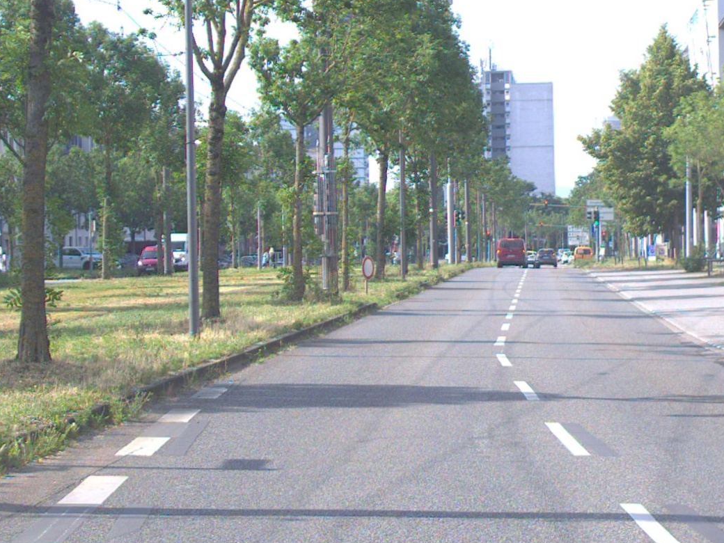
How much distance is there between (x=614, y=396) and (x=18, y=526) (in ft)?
40.6

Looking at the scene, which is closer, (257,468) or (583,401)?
(257,468)

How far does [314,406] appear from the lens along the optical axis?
2306 cm

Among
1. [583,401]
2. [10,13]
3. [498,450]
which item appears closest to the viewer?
[498,450]

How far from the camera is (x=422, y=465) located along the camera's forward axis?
54.9 feet

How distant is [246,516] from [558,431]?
6.65 meters

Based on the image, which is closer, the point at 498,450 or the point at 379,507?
the point at 379,507

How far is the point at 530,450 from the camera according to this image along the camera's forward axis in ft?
59.7

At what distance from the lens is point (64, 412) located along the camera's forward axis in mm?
19189

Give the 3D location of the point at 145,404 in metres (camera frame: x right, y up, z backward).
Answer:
(-1.90, -1.15, -20.90)

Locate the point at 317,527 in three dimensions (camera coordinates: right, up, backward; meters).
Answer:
(-0.25, -1.40, -13.19)

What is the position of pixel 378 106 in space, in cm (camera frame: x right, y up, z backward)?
(35, 349, -5068)

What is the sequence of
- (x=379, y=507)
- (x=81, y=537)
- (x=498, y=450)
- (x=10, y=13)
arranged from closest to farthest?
(x=81, y=537), (x=379, y=507), (x=498, y=450), (x=10, y=13)

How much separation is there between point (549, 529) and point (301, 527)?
1.37 metres

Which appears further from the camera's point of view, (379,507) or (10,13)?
(10,13)

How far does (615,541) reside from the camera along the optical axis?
12.6 meters

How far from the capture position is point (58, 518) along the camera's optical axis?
13547mm

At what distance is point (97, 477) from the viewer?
1589cm

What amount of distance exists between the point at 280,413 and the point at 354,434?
247 centimetres

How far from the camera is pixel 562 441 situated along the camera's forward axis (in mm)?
18824

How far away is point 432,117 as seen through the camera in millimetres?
71671

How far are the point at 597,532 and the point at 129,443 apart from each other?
6.35 metres

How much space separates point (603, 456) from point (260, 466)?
258cm
